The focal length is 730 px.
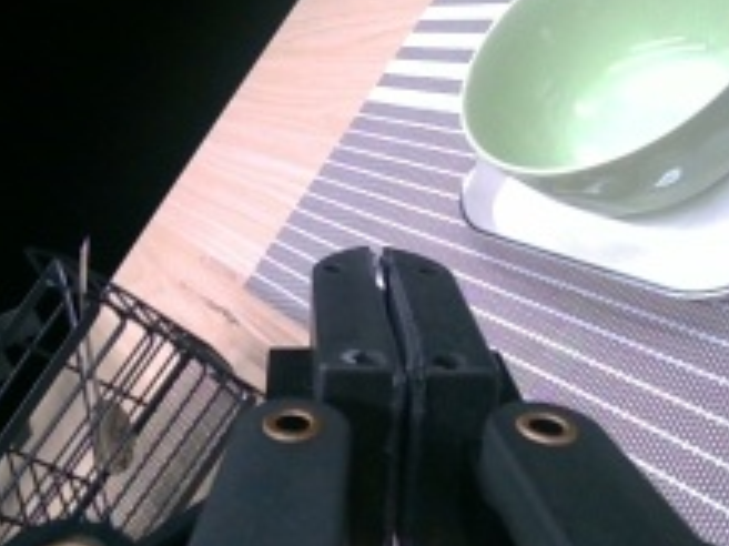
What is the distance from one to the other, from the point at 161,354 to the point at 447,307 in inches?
17.23

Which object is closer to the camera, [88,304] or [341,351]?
[341,351]

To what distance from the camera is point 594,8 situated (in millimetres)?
319

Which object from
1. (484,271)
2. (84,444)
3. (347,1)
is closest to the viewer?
(484,271)

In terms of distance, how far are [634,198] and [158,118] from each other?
3.517 ft

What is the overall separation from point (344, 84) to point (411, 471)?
0.468m

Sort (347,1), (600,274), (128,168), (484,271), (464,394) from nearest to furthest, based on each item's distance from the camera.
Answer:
1. (464,394)
2. (600,274)
3. (484,271)
4. (347,1)
5. (128,168)

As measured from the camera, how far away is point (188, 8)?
1.201 meters

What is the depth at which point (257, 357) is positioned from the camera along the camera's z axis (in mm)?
428

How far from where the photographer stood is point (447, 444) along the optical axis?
0.081m

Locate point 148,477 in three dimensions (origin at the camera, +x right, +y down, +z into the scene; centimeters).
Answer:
(-13.3, 12.6, 43.8)

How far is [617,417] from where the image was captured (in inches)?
10.86

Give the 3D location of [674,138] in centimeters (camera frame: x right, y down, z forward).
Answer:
(9.9, -4.4, 24.1)

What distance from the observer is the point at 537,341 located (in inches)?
12.31

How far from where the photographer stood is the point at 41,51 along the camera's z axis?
3.490 feet

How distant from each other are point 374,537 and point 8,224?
3.850 ft

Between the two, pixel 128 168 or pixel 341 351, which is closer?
pixel 341 351

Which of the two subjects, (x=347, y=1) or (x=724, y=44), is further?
(x=347, y=1)

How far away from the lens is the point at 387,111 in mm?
468

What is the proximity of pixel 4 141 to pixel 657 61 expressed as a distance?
1.017 m

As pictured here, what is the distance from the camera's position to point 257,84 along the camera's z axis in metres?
0.618

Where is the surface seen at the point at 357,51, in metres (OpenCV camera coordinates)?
(-0.006, -0.163, 0.531)

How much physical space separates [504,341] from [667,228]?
0.080 m
